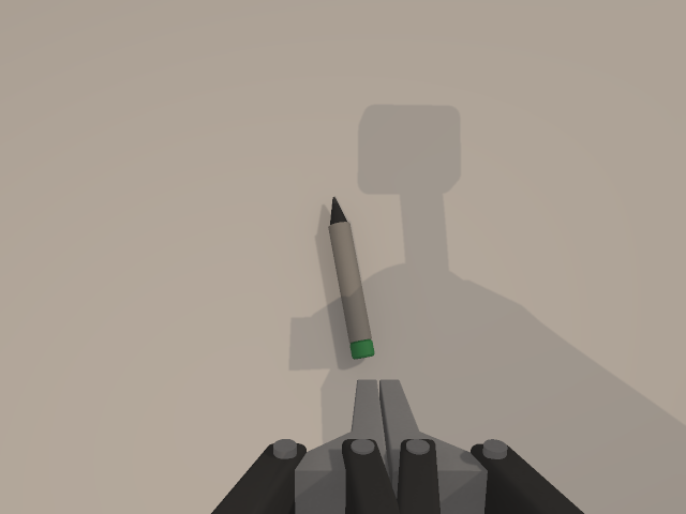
Work out how far the surface at (604, 402) is from the surface at (146, 300). Measure in centimeters. 25.7
Work out how far the marker at (349, 284) is from the surface at (317, 191). Measure in centimeters. 5.7
Work out how far the surface at (640, 266) is from the surface at (391, 289). Measure in centimeters. 16.2
Work out how far the surface at (456, 301) is from the surface at (180, 160). Measure in centimeters. 16.8
How far is the marker at (349, 284) from me, looking through this camera, in centimeters? 30.4
